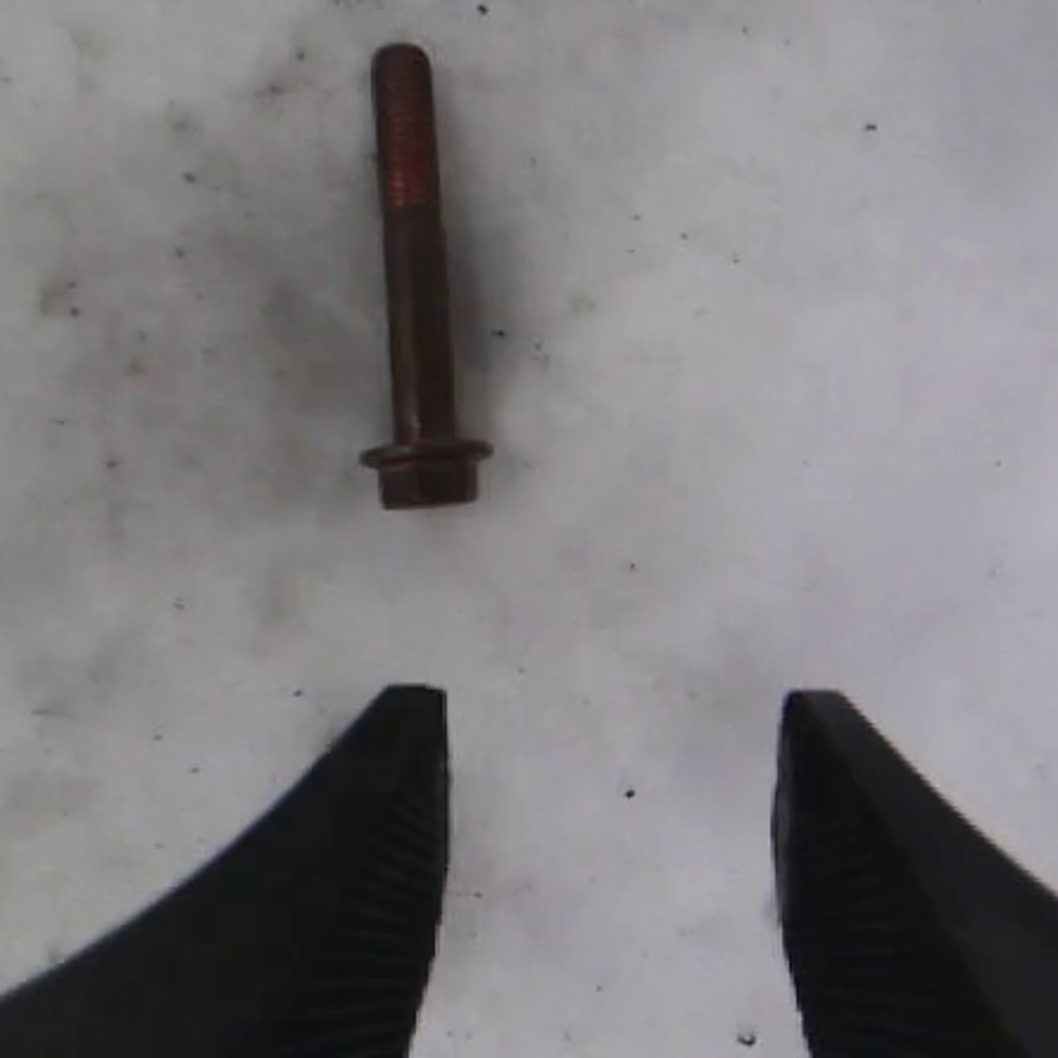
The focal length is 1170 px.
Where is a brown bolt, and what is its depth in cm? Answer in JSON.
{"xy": [419, 274], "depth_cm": 18.2}
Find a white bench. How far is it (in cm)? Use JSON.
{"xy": [1025, 274], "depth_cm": 20.8}
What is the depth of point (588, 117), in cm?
19.7
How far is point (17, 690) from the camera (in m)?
0.179
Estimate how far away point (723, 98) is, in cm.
20.1
